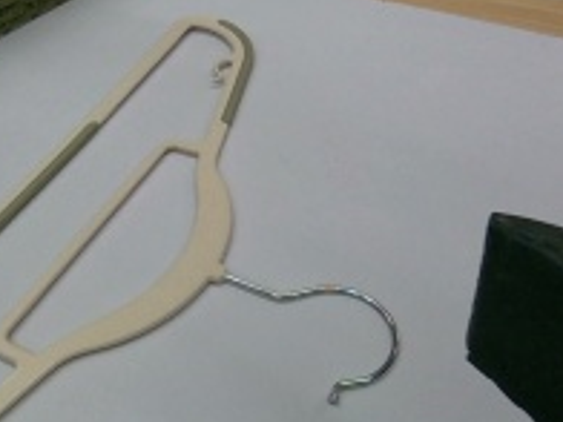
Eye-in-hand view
depth of the spot at 90,107
[cm] Answer in a sentence. The depth at the spot at 90,107 is 37.4 cm.
Camera-to-spot at 248,70 range? [cm] Answer in a sentence. The camera sees the spot at 248,70 at a depth of 39.4 cm.
what depth is the spot at 346,400 at
[cm] Answer in a sentence. The spot at 346,400 is at a depth of 23.6 cm.
The spot at 248,70 and the spot at 90,107: distance? [cm] Answer in a sentence. In the real scene, the spot at 248,70 and the spot at 90,107 are separated by 10.1 cm, point to point.
Out of the spot at 492,397 and the spot at 81,265, which one is the farther away? Answer in a sentence. Ranking the spot at 492,397 and the spot at 81,265 by depth, the farther comes out as the spot at 81,265.
Find the depth of the spot at 343,256. [cm] Answer in a sentence. The distance between the lens and the spot at 343,256 is 28.6 cm.
Give the depth of the spot at 438,211 relative to the camera. [cm] Answer in a sentence. The camera is separated from the spot at 438,211 by 30.7 cm.
